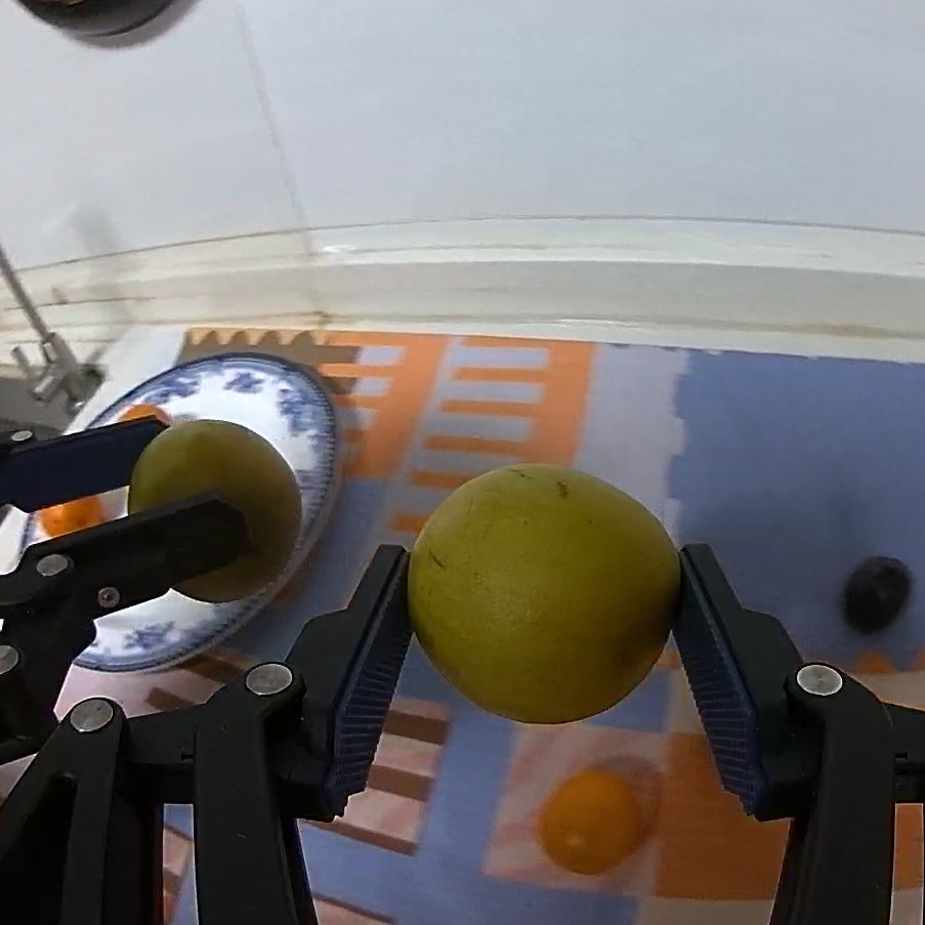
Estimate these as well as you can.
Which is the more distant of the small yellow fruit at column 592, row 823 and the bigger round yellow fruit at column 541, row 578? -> the small yellow fruit
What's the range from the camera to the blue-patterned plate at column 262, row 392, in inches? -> 13.6 inches
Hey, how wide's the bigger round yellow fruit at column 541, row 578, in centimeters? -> 4.5 centimeters
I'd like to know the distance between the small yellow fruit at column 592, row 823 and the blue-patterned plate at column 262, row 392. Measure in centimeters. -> 29.0 centimeters
